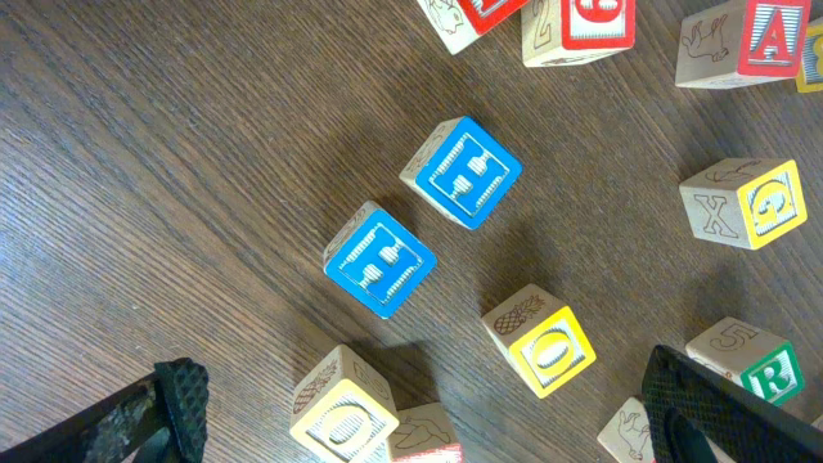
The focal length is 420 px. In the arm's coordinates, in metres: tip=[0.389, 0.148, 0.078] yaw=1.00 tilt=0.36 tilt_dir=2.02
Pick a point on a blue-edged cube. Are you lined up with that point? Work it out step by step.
Blue-edged cube: pixel (378, 261)
Going straight down, the gripper lands at: (378, 302)
Error right in the picture ≈ 0.000 m
Error up in the picture ≈ 0.014 m
Picture right, in the arm's axes = (cos(yaw), sin(yaw)) = (cos(1.00), sin(1.00)) = (0.540, 0.841)
Picture up, in the arm's axes = (-sin(yaw), cos(yaw)) = (-0.841, 0.540)
Move = error right · picture right + error up · picture up = 0.000 · (0.540, 0.841) + 0.014 · (-0.841, 0.540) = (-0.012, 0.008) m
Target = tip + move = (0.389, 0.148) + (-0.012, 0.008) = (0.377, 0.156) m
Distance to move = √((-0.012)² + 0.008²) = 0.014 m
Lined up (within 0.02 m)? 0.014 < 0.02, so yes
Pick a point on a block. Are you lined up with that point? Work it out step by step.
Block: pixel (461, 172)
Going straight down, the gripper lands at: (378, 302)
Error right in the picture ≈ 0.029 m
Error up in the picture ≈ 0.046 m
Picture right, in the arm's axes = (cos(yaw), sin(yaw)) = (cos(1.00), sin(1.00)) = (0.540, 0.841)
Picture up, in the arm's axes = (-sin(yaw), cos(yaw)) = (-0.841, 0.540)
Move = error right · picture right + error up · picture up = 0.029 · (0.540, 0.841) + 0.046 · (-0.841, 0.540) = (-0.023, 0.049) m
Target = tip + move = (0.389, 0.148) + (-0.023, 0.049) = (0.366, 0.197) m
Distance to move = √((-0.023)² + 0.049²) = 0.054 m
Lined up (within 0.02 m)? 0.054 ≥ 0.02, so no
